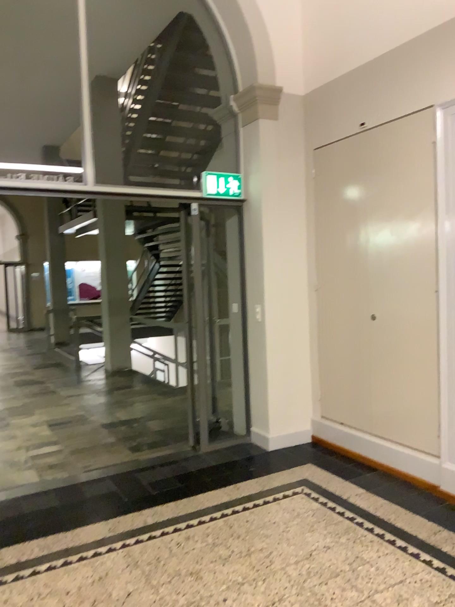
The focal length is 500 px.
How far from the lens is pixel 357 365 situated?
3.92 metres

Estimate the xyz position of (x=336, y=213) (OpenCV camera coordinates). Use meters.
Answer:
(0.88, -0.67, 4.03)

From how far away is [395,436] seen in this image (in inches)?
142

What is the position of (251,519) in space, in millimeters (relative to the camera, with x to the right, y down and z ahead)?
(150, 1350, 3057)

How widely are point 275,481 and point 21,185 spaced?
110 inches

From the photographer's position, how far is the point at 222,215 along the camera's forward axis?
4680 mm

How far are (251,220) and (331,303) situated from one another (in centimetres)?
96

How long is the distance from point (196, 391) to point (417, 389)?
1800 millimetres

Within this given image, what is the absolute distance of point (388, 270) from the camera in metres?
3.59

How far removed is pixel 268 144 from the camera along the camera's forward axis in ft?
13.6

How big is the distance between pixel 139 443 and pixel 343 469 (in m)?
1.83

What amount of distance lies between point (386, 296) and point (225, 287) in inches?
61.6

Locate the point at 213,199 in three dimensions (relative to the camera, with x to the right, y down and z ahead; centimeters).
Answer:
(-11, -82, 421)

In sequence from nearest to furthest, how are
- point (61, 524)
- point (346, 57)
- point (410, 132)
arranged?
point (61, 524)
point (410, 132)
point (346, 57)

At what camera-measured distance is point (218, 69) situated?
4.56m

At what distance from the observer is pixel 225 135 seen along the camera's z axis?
459cm

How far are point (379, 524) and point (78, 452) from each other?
2.58 metres

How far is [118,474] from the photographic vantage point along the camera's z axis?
3.83 m

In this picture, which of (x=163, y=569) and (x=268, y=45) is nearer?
(x=163, y=569)

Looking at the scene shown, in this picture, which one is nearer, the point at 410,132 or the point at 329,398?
the point at 410,132

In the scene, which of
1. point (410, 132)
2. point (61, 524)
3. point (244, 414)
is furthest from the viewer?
point (244, 414)

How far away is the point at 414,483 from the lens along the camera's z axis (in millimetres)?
3393

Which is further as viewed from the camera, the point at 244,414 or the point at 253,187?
the point at 244,414
